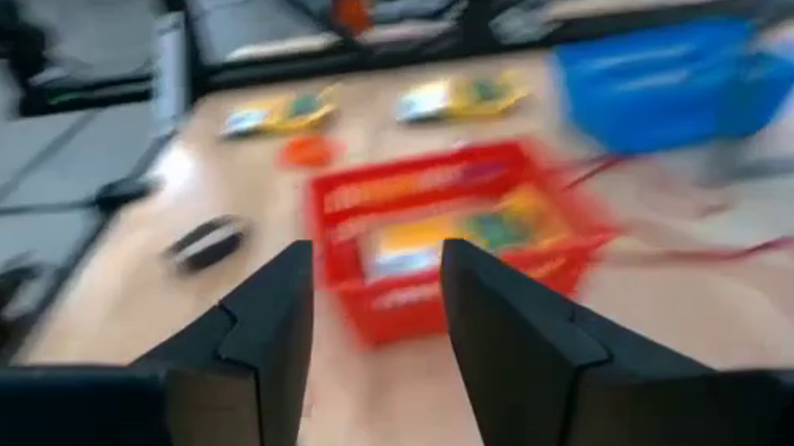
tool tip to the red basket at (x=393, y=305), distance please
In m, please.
about 0.162 m
